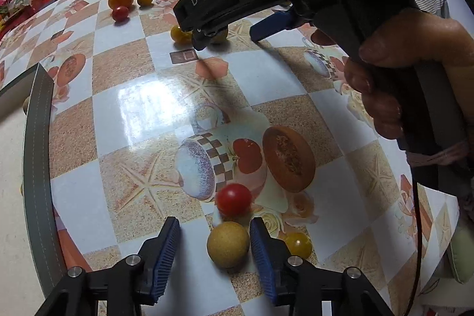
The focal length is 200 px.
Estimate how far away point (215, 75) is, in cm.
16.5
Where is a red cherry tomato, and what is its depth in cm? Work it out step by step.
Position in the image: (233, 200)
Opposite edges: (217, 206), (250, 193)
Span in the image = sqrt((250 - 217)**2 + (206 - 193)**2) = 35 px
True span ~ 2.2 cm
Depth = focal length * true span / span in the image = 200 * 2.2 / 35 = 12.6 cm
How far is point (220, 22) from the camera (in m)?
0.109
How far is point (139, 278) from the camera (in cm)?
6.9
